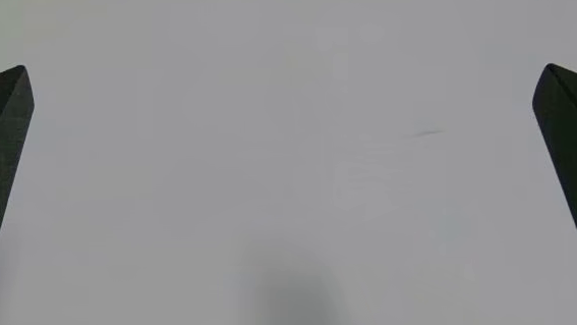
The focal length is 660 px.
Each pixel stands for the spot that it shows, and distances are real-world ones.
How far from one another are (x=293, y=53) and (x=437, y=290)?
0.12 m

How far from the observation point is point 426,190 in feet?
0.84

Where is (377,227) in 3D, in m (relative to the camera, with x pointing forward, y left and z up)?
(0.236, -0.030, -0.022)

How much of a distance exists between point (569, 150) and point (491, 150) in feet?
0.57

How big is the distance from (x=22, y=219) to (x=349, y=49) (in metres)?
0.17

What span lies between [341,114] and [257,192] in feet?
0.19

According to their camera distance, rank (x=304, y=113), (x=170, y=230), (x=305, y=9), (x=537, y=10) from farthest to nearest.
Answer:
(x=537, y=10) → (x=305, y=9) → (x=304, y=113) → (x=170, y=230)

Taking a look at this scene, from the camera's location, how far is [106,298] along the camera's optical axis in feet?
0.64

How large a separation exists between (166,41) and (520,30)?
0.19 m

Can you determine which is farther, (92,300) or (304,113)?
(304,113)

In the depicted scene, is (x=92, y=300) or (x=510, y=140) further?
(x=510, y=140)

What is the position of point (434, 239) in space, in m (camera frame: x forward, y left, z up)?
(0.239, -0.050, -0.027)

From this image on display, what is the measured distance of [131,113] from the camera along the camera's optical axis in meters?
0.25

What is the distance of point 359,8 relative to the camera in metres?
0.33

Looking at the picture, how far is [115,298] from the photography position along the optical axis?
19.5 centimetres

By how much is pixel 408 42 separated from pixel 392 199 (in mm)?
104

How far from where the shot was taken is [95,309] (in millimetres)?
190

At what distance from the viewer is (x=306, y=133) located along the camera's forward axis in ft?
0.86

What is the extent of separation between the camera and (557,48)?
347 millimetres

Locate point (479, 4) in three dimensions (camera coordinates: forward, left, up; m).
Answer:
(0.363, -0.102, 0.086)

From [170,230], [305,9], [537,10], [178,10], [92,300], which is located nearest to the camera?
[92,300]

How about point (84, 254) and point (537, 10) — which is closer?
point (84, 254)

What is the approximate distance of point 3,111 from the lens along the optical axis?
3.88 inches
